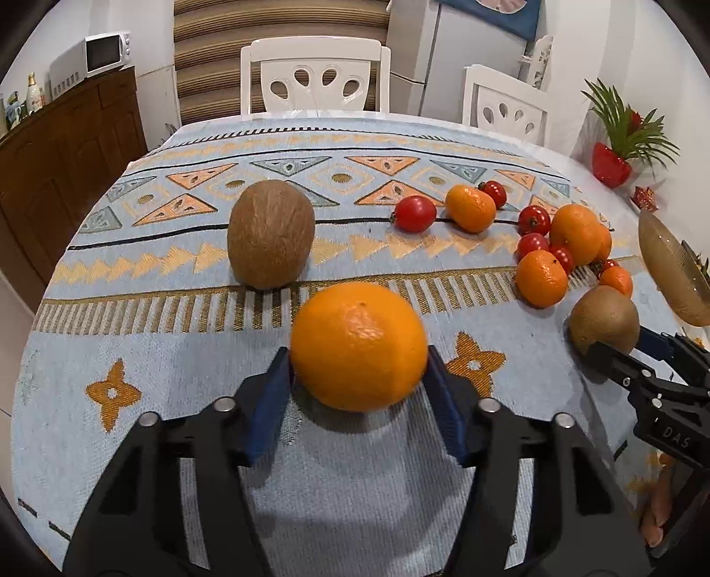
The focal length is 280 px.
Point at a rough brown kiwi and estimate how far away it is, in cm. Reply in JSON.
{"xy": [272, 221], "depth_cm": 12.6}
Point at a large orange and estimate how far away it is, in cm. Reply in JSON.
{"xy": [358, 339], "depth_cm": 9.2}
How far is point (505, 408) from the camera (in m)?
0.07
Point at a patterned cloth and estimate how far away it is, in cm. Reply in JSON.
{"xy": [144, 321], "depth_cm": 12.6}
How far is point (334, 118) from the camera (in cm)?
40.1
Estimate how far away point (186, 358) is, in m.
0.12
